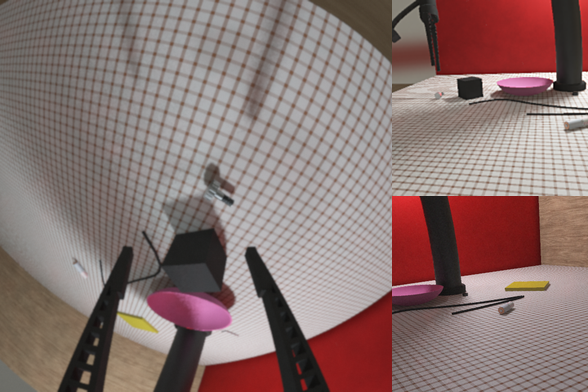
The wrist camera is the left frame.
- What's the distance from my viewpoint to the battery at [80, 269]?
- About 14.2 inches.
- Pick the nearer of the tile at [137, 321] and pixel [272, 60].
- Pixel [272, 60].
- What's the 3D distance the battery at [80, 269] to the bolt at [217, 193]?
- About 14.7 inches.
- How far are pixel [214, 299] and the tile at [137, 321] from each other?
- About 14.1 inches.
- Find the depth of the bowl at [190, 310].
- About 13.1 inches.
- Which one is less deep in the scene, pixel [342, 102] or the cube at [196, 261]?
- Pixel [342, 102].
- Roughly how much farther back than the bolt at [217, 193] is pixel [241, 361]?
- About 14.5 inches.
